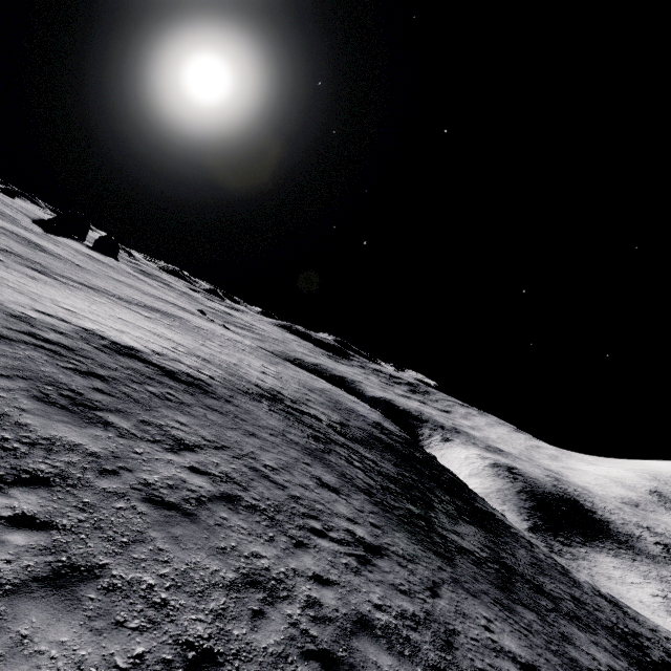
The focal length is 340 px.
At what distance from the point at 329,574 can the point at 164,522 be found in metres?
4.18

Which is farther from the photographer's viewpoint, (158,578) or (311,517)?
(311,517)

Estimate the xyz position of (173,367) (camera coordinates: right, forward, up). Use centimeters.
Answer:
(-787, 1630, -155)

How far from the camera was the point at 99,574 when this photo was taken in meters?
4.94

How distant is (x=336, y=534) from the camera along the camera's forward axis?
10.2 meters

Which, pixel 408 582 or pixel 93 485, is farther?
pixel 408 582

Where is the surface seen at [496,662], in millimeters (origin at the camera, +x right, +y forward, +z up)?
(4411, 9195, -8951)

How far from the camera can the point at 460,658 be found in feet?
27.2

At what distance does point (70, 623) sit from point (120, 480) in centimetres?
314

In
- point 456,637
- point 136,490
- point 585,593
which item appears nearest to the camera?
point 136,490

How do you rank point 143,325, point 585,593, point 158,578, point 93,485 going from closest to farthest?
point 158,578
point 93,485
point 143,325
point 585,593

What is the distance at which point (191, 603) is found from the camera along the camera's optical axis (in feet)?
17.5

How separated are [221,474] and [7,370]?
609 cm

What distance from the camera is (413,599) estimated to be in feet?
31.2

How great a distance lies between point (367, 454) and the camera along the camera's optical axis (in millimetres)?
21422

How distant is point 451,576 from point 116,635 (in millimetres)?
12228

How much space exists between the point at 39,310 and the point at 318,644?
16.6m

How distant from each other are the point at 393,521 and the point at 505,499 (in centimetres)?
7578

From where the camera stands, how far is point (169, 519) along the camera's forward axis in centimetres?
674

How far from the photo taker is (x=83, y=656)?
3943mm

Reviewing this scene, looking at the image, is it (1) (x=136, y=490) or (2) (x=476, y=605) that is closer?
(1) (x=136, y=490)

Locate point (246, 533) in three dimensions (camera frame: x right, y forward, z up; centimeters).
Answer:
(-205, 778, -458)

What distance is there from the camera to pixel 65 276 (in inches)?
1075
